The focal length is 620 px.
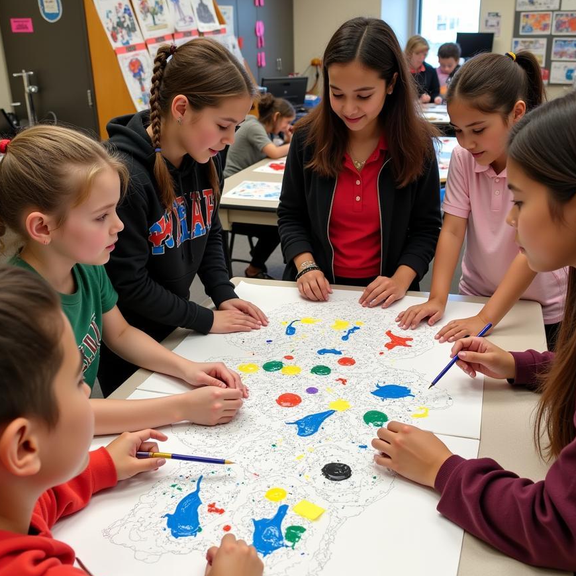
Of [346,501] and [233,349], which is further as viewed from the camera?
[233,349]

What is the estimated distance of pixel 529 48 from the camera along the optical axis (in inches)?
249

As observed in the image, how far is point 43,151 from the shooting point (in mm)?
1101

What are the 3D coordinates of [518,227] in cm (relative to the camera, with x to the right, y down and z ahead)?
(34, -9, 92)

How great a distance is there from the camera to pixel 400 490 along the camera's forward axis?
894mm

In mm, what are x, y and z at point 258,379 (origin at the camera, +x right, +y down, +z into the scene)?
(-57, 177, 1207)

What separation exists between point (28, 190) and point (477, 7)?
6888mm

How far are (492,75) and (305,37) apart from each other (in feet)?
19.7

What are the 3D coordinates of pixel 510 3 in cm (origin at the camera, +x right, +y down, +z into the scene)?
(225, -288, 624)

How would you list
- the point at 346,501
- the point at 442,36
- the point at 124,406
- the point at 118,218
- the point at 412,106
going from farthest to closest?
the point at 442,36 → the point at 412,106 → the point at 118,218 → the point at 124,406 → the point at 346,501

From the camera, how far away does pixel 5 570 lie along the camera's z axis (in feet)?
1.83

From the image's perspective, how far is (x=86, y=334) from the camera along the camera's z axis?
48.9 inches

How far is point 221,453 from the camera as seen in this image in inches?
38.8

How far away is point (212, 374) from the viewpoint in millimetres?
1183

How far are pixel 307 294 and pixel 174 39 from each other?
3585mm

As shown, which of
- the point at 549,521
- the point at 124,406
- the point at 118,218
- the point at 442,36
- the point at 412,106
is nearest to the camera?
the point at 549,521

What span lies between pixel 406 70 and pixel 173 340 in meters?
0.93

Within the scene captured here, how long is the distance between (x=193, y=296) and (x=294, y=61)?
15.2 feet

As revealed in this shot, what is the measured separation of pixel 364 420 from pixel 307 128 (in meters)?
0.98

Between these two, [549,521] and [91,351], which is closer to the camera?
[549,521]

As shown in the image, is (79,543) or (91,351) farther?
(91,351)

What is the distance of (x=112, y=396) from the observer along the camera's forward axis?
1.16m

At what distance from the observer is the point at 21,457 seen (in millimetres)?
591
